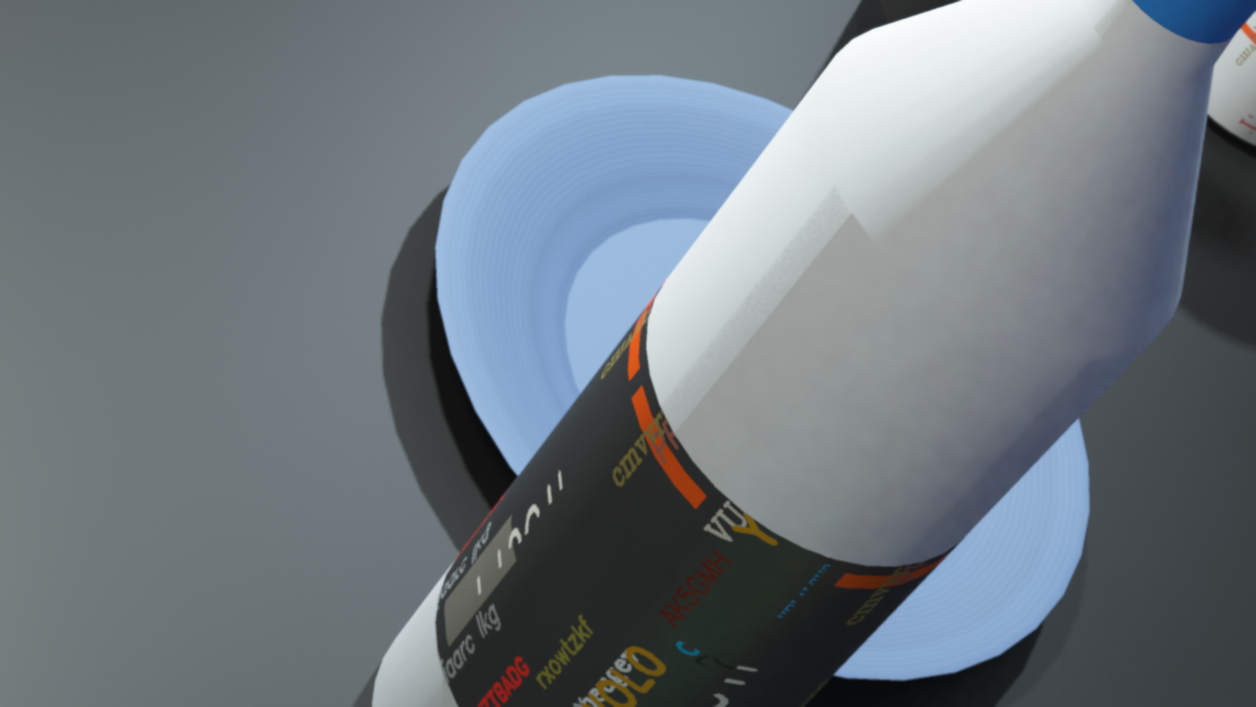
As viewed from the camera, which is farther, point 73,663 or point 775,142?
point 73,663

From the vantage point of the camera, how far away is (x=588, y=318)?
894mm

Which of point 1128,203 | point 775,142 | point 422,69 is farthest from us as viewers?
point 422,69

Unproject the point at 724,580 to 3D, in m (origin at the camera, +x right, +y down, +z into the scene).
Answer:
(0.021, 0.049, 0.673)

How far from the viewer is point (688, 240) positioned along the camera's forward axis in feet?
3.066

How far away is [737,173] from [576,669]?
281 millimetres

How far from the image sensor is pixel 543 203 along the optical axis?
0.904m

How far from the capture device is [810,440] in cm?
64.0

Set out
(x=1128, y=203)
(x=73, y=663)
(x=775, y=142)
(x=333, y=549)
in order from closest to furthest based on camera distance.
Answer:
(x=1128, y=203) < (x=775, y=142) < (x=73, y=663) < (x=333, y=549)

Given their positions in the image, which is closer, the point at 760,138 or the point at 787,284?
the point at 787,284

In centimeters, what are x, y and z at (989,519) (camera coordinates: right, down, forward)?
(10.7, 4.9, 91.2)

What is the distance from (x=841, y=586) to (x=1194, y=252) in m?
0.420

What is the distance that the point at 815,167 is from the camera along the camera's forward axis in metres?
0.620

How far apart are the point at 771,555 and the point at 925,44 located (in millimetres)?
119

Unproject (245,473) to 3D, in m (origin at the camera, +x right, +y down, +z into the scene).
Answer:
(-0.100, 0.031, 0.807)

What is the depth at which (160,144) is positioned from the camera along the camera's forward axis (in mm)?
864

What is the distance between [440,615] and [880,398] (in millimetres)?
168

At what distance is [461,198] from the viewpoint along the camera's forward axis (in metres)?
0.882

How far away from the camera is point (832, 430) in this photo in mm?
636

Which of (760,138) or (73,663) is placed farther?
(760,138)

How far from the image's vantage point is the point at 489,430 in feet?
2.731

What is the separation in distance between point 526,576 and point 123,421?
141 millimetres

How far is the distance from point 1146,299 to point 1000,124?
0.051m
